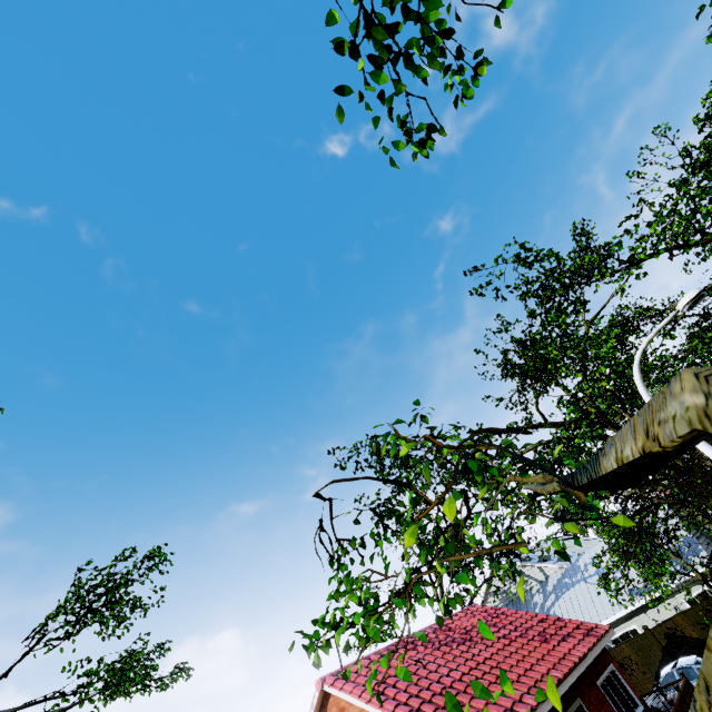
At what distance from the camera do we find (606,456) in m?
1.16

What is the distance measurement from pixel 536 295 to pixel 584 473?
40.0 ft

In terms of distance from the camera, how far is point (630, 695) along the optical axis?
13562mm

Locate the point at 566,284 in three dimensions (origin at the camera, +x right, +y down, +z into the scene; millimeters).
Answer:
(7416, -2524, 12523)

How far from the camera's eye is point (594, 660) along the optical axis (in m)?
13.9

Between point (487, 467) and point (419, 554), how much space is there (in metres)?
0.96

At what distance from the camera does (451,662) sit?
12859 millimetres

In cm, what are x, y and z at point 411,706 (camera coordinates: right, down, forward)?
(163, 1041, 1055)

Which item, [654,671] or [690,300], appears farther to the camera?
[654,671]

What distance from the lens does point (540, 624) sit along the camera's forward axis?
1578 centimetres

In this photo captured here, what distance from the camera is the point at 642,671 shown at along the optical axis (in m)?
19.0

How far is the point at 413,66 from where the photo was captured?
231cm

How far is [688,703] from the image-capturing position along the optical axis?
39.4 feet

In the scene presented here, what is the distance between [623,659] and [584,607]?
3.55 metres

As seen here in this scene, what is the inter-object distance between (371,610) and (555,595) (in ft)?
99.2

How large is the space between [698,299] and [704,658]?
31.3 feet

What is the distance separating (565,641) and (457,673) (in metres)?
5.26

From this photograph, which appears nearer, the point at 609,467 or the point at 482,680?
the point at 609,467

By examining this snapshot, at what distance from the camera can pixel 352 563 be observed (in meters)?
5.15

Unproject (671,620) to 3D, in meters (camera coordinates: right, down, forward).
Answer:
(16.46, 13.79, 18.58)

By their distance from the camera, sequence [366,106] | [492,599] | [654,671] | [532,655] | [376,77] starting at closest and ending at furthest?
[376,77] → [366,106] → [532,655] → [654,671] → [492,599]

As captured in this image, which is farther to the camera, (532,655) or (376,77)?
(532,655)

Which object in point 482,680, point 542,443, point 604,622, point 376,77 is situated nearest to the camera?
point 376,77
